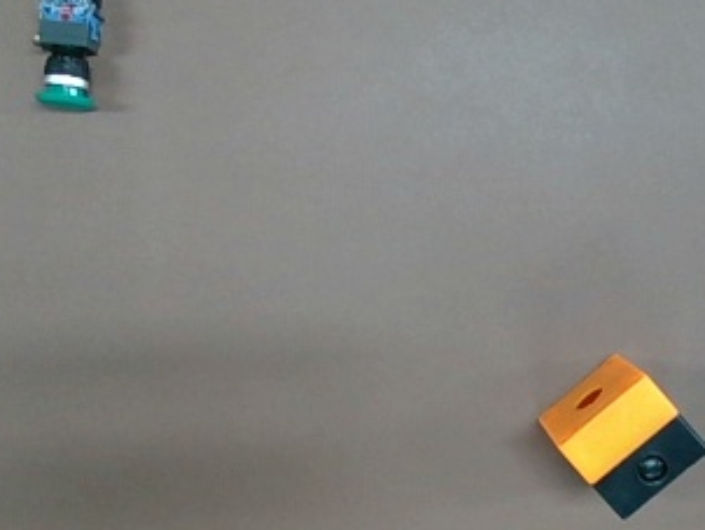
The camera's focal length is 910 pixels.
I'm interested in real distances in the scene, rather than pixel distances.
Query: Find the distance between the point at <540, 106> and the point at <36, 61>.
Result: 34.5 cm
Query: what depth is the point at <120, 234> at
Result: 63.3 cm
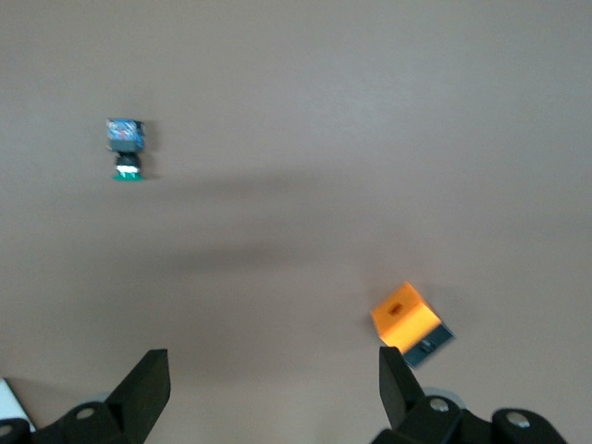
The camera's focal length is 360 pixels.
Query: Find the distance between the point at <178, 317> and the point at <200, 246>.
Result: 12.0 cm
Query: what depth is the point at <358, 202> at
Result: 49.3 cm
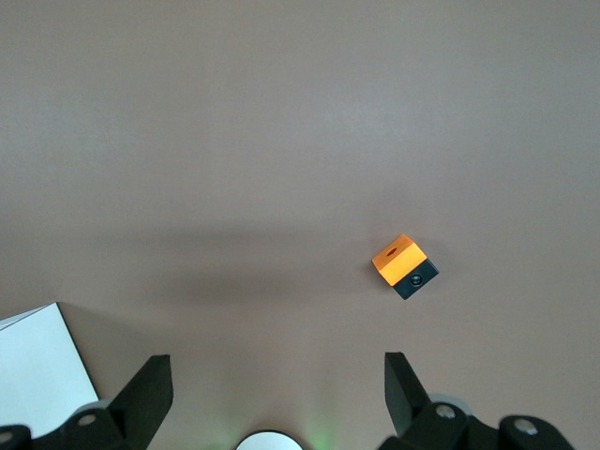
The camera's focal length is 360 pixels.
Query: Find the distance between the point at <478, 436> and the point at <504, 190>.
Result: 60.4 cm
Query: what depth is the point at <36, 202> at
Result: 64.4 cm
